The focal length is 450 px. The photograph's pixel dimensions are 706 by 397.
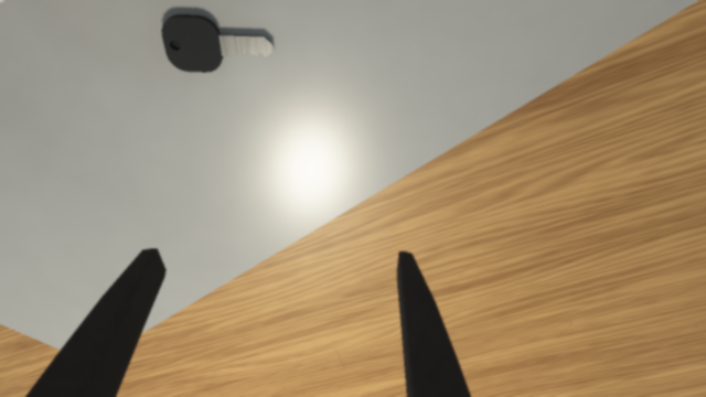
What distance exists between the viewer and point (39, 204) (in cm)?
22.6

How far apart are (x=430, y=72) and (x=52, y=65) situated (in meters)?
0.152

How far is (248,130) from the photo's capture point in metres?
0.200

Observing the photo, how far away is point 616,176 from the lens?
0.221 metres

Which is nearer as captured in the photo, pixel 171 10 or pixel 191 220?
pixel 171 10

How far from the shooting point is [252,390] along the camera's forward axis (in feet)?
1.174

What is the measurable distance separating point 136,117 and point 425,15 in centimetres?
12.9

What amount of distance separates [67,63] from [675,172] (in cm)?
27.9

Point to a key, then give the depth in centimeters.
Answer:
(206,43), 17.1 centimeters

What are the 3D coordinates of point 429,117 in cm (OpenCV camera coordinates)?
(3.4, -3.6, 19.7)

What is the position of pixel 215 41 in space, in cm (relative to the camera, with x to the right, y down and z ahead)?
(-5.2, -6.0, 17.0)

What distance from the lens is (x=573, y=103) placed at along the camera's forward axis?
19.4 cm

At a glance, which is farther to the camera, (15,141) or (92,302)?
(92,302)

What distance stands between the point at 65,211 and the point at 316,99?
5.74 inches

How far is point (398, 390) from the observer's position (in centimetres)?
36.2

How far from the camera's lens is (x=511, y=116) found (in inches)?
7.78

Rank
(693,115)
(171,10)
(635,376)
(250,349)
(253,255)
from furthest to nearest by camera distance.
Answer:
(635,376) > (250,349) > (253,255) > (693,115) > (171,10)

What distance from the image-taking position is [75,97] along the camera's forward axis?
0.188m
